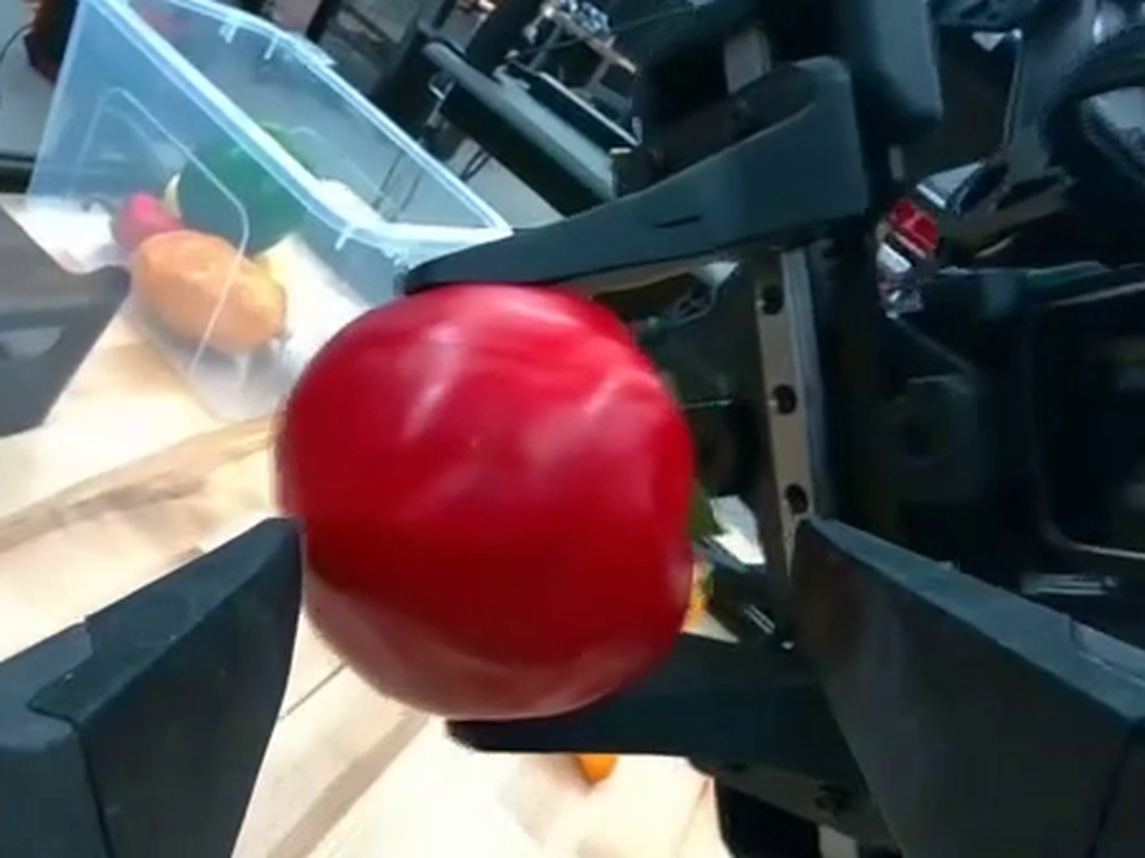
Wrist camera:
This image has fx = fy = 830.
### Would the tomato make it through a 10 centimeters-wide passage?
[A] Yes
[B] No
A

